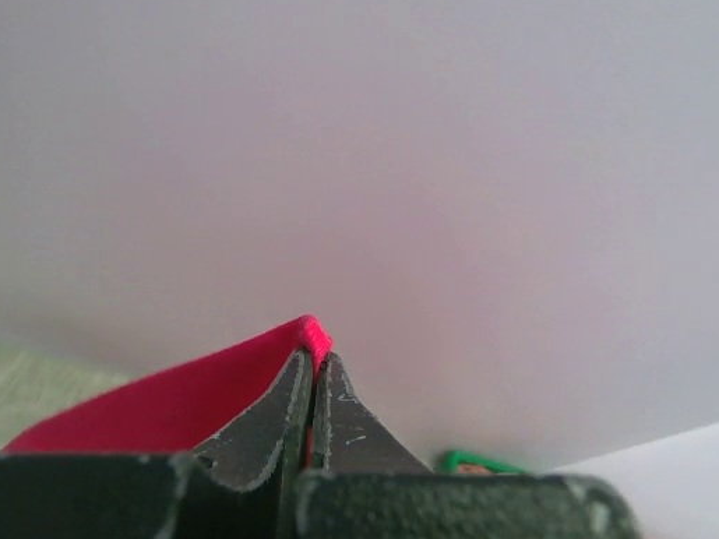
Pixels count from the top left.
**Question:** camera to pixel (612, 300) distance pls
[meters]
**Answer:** about 0.563 meters

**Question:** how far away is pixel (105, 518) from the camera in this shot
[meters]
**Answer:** about 0.030 meters

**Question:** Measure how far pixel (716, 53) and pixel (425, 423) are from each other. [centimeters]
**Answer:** about 58.8 centimeters

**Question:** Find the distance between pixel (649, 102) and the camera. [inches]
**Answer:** about 14.6 inches

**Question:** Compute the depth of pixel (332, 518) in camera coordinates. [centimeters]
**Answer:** about 3.1 centimeters

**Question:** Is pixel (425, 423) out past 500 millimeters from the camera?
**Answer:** yes

